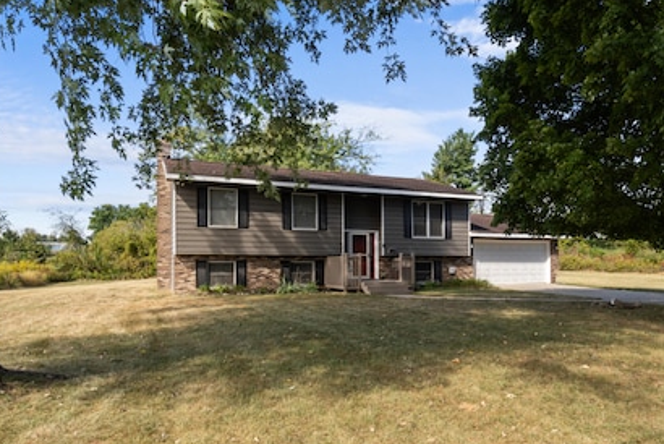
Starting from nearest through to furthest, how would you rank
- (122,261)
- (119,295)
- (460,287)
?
(119,295) < (460,287) < (122,261)

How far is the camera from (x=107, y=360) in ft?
20.7

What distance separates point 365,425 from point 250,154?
177 inches

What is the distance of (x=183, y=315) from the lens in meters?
10.6

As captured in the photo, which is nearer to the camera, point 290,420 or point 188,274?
point 290,420

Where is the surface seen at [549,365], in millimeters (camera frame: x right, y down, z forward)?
(2599, 1718, 5809)

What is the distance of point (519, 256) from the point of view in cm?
2257

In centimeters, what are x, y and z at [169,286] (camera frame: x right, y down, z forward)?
(-526, 212, 1628)

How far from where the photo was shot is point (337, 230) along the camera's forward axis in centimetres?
1776

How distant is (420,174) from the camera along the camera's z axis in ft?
168

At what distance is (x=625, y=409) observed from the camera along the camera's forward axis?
425cm

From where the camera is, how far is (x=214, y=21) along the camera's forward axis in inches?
153

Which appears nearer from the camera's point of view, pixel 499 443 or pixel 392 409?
pixel 499 443

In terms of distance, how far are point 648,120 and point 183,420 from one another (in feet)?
26.8

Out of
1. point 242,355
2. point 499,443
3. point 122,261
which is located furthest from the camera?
point 122,261

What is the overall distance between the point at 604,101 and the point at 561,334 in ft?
14.5

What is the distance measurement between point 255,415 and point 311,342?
3.19 m

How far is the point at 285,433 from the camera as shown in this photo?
12.3 feet

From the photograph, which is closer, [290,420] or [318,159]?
[290,420]

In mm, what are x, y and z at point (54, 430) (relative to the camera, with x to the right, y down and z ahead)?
(-2156, 1624, 3827)

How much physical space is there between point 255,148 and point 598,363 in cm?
528

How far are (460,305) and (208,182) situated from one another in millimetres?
8557

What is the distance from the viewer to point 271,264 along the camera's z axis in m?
17.0
